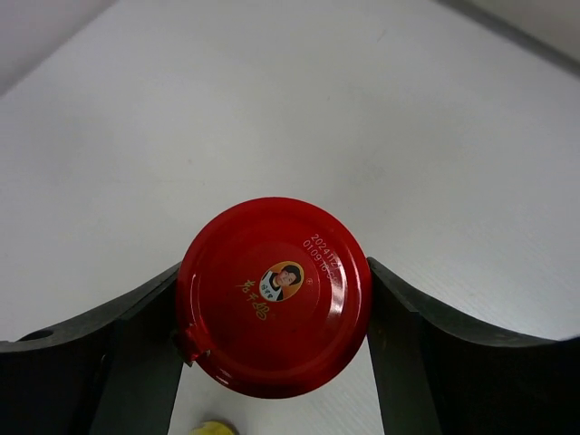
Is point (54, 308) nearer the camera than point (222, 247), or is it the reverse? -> point (222, 247)
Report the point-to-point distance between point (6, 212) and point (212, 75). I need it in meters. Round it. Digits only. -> 0.24
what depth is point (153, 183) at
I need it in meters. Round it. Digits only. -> 0.33
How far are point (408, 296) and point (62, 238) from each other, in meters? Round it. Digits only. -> 0.34
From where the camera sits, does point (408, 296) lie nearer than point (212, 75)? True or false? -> true
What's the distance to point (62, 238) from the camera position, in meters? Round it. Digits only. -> 0.33
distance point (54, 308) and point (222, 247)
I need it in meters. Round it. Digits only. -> 0.27
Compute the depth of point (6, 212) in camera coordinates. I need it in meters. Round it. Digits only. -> 0.35
